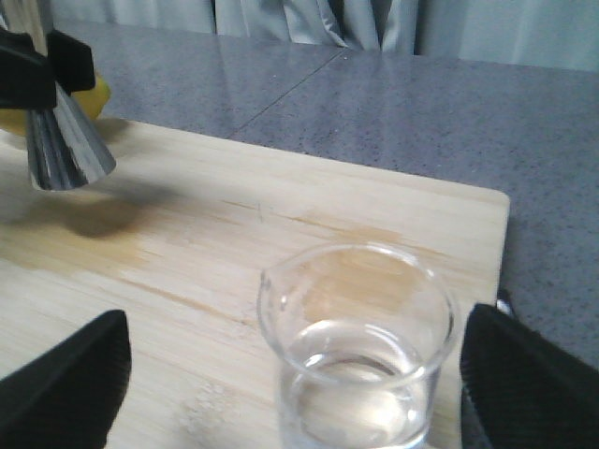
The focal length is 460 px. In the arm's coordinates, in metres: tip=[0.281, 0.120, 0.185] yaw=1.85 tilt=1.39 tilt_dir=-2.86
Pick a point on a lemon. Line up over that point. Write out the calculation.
Lemon: at (92, 100)
Going straight down, the gripper lands at: (314, 447)
Gap right in the image ≈ -0.143 m
Gap up in the image ≈ 0.237 m
Image right, in the arm's axes = (cos(yaw), sin(yaw)) = (cos(1.85), sin(1.85)) = (-0.276, 0.961)
Image up, in the arm's axes = (-sin(yaw), cos(yaw)) = (-0.961, -0.276)
Move = gap right * image right + gap up * image up = -0.143 * (-0.276, 0.961) + 0.237 * (-0.961, -0.276) = (-0.188, -0.203) m
Goal = tip + move = (0.281, 0.120) + (-0.188, -0.203) = (0.093, -0.083) m
Distance to move = sqrt((-0.188)^2 + (-0.203)^2) = 0.277 m
Lined up before moving (within 0.02 m)? 0.277 >= 0.02, so no
